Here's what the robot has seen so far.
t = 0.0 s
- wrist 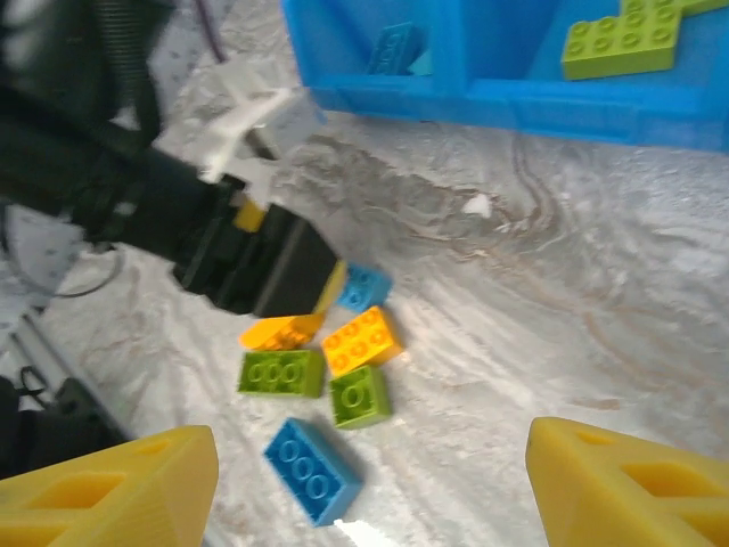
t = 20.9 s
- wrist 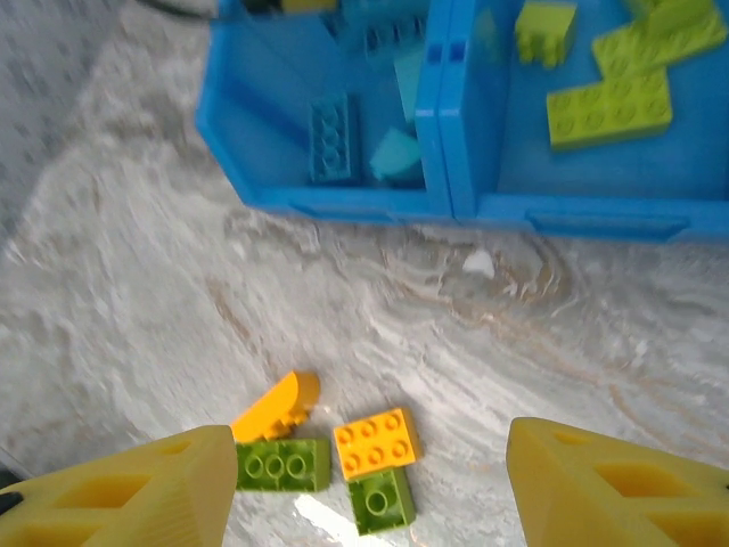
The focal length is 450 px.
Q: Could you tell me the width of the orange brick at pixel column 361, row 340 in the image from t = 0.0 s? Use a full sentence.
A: The orange brick at pixel column 361, row 340 in the image from t = 0.0 s is roughly 3.3 cm across.
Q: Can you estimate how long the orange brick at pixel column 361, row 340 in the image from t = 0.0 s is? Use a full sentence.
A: In real life, the orange brick at pixel column 361, row 340 in the image from t = 0.0 s is about 5.1 cm long.
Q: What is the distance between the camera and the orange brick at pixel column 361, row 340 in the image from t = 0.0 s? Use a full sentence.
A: The orange brick at pixel column 361, row 340 in the image from t = 0.0 s appears at a camera distance of 29.9 cm.
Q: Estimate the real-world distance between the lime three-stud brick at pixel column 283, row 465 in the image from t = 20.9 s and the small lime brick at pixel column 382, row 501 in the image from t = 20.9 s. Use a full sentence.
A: The direct distance between the lime three-stud brick at pixel column 283, row 465 in the image from t = 20.9 s and the small lime brick at pixel column 382, row 501 in the image from t = 20.9 s works out to 6.8 cm.
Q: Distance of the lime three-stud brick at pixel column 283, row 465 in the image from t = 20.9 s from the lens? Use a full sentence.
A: Measured from the camera, the lime three-stud brick at pixel column 283, row 465 in the image from t = 20.9 s is 28.6 cm away.
